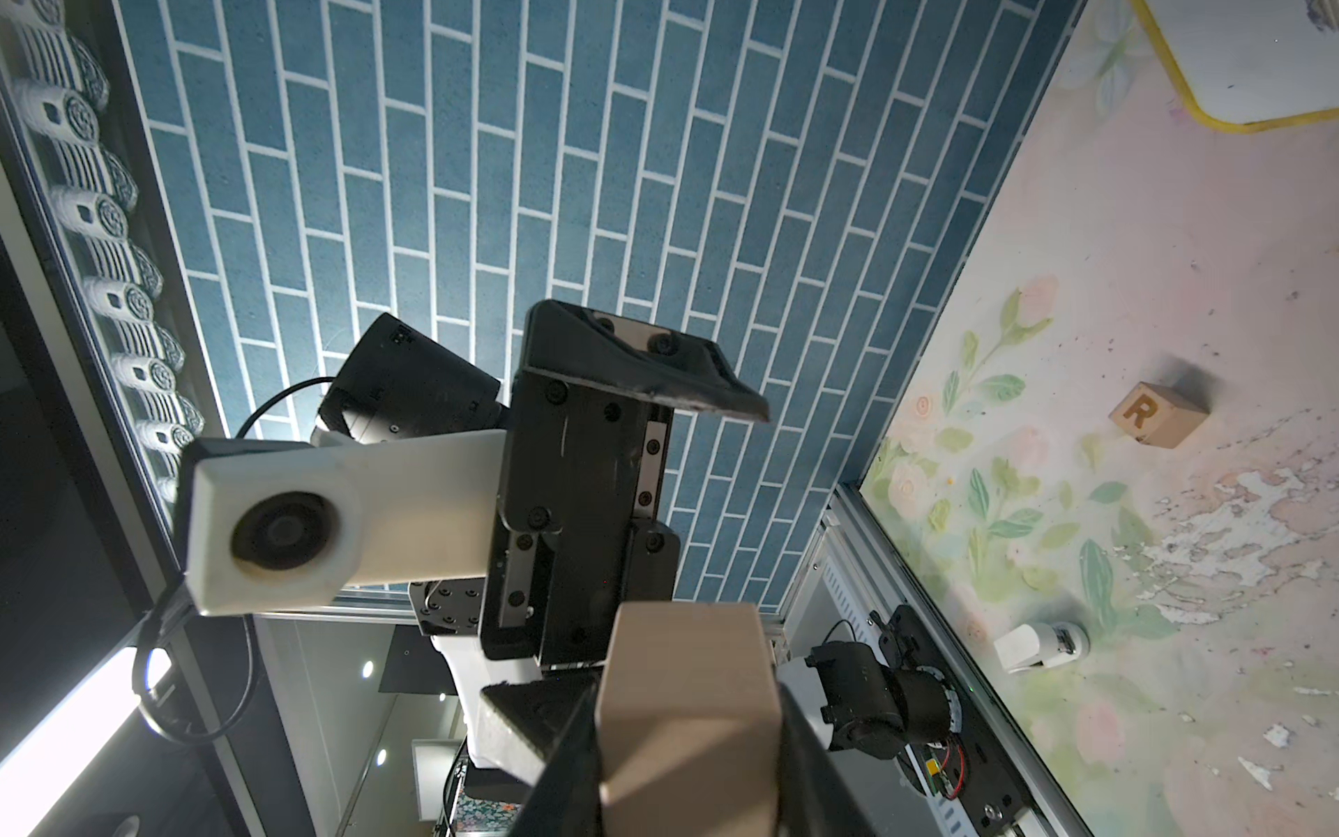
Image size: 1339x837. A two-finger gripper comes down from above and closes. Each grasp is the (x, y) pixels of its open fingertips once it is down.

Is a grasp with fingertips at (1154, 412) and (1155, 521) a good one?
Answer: No

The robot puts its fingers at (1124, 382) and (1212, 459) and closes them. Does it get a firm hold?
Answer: Yes

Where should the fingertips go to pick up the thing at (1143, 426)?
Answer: [[1133, 448], [1198, 384]]

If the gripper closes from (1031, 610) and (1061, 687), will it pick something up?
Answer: Yes

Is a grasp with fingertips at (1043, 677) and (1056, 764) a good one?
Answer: No

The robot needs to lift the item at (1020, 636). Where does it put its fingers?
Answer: [[1030, 619], [1060, 678]]

